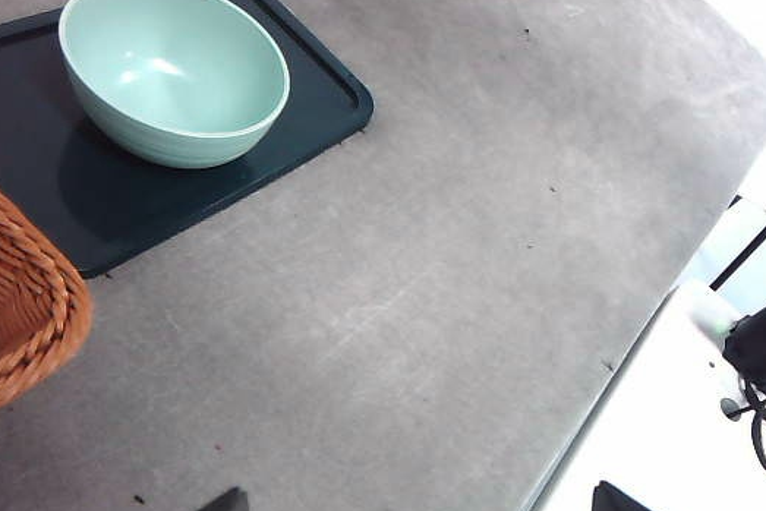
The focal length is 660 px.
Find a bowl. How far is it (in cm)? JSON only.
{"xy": [175, 72], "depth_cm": 42.7}
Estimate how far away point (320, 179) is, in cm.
45.0
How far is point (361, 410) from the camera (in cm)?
38.1
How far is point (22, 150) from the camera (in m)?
0.37
